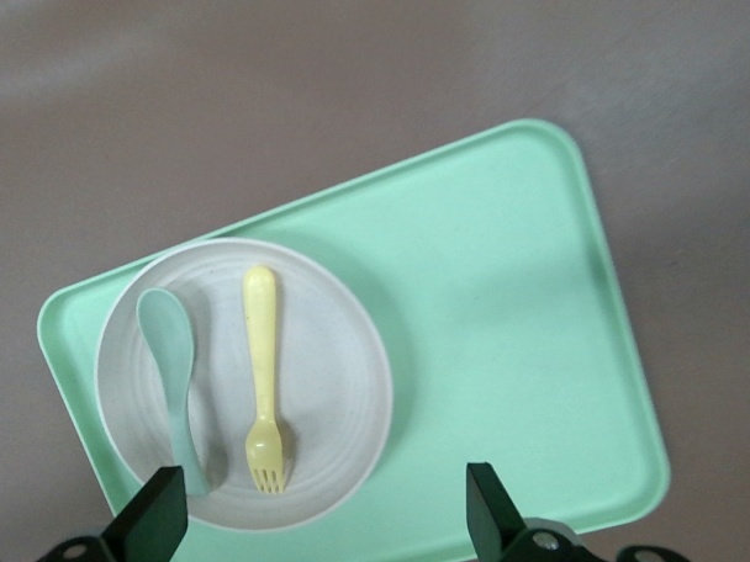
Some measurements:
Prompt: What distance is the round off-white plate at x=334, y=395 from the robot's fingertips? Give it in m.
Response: 0.158 meters

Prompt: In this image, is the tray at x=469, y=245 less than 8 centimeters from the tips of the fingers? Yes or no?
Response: no

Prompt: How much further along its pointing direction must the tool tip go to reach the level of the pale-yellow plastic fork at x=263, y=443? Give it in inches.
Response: 6.1 inches

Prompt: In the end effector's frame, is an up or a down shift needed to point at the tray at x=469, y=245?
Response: up

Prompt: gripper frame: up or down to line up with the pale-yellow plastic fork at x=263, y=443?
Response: down

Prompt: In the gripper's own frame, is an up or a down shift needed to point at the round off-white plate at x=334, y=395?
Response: down

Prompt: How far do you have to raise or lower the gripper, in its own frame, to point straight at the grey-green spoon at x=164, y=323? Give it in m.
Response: up 0.025 meters

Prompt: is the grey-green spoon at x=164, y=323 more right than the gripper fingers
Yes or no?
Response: no

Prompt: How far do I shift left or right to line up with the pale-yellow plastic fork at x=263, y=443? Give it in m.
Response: left 0.052 meters

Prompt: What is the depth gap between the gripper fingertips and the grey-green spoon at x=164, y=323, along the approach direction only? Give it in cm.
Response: 15.4 centimeters

